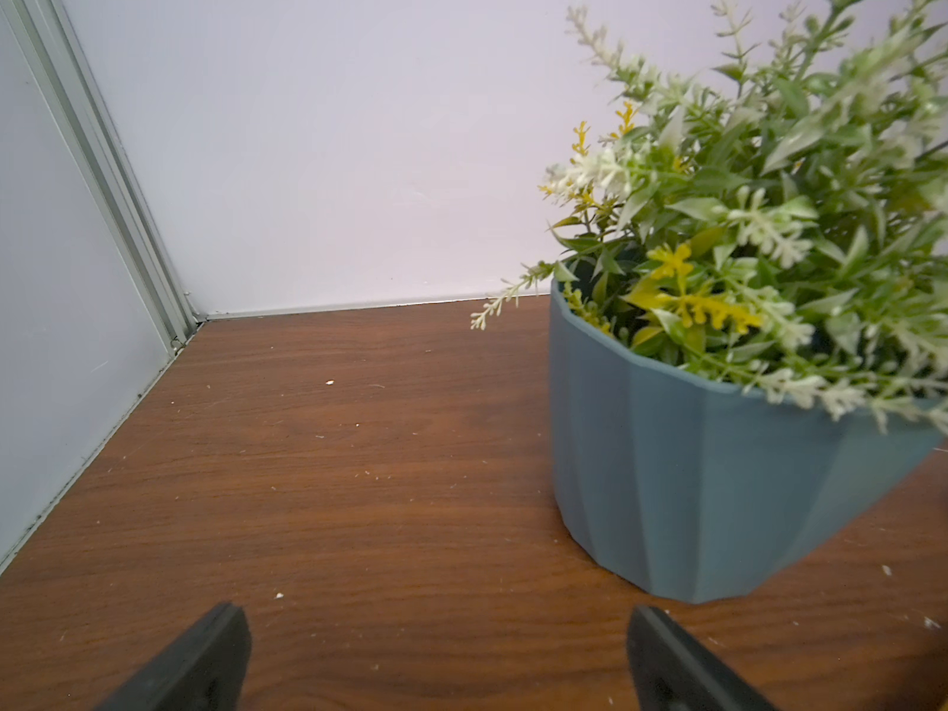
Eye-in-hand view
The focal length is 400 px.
**Question:** How much farther forward along the gripper's pointing direction is the faceted blue-grey pot at (x=705, y=482) than the fingertips, in inches? Digits only.
**Answer:** 1.6

**Question:** How should I move — left/right, up/down — so the gripper aims at the faceted blue-grey pot at (x=705, y=482), in inches?
**Answer:** right 3.6, then up 0.0

